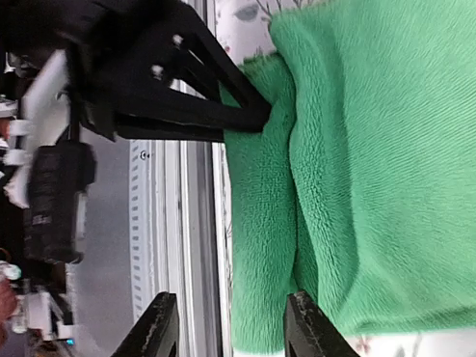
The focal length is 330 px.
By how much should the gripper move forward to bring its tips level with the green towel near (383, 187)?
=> 0.039 m
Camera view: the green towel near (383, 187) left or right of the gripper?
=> right
